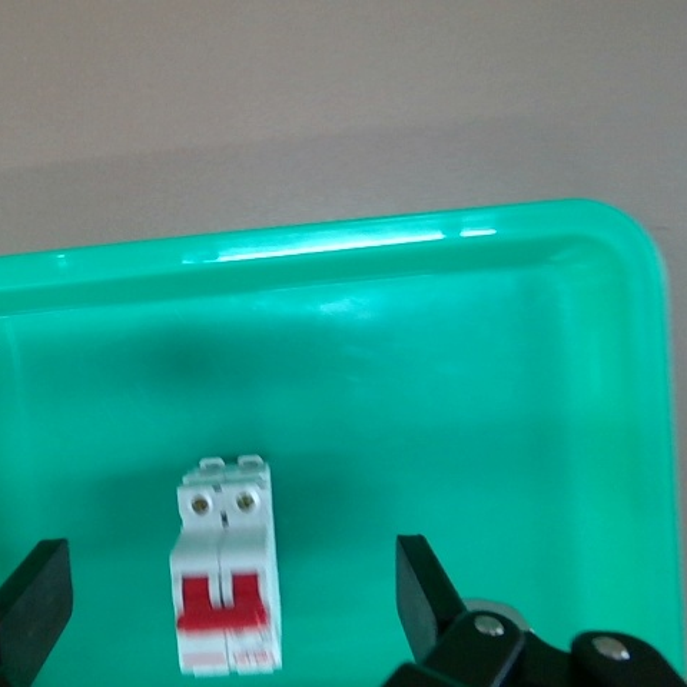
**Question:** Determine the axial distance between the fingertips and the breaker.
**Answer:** about 36 mm

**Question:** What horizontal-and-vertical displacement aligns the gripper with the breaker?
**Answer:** 6 mm left, 22 mm down

